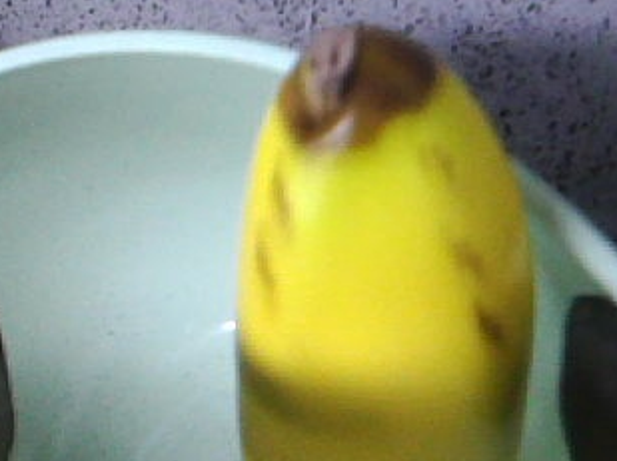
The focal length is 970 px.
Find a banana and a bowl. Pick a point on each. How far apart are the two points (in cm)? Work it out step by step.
Banana: at (386, 294), depth ~ 10.5 cm
Bowl: at (62, 176), depth ~ 18.5 cm
Gap in the image plane ~ 5.3 cm
Depth gap = 18.5 - 10.5 = 8.0 cm
Straight-line distance = sqrt(gap in the image plane**2 + depth gap**2) = sqrt(5.3**2 + 8.0**2) = 9.6 cm
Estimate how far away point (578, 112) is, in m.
0.22
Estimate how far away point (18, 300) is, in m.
0.21
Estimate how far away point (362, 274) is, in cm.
10.5
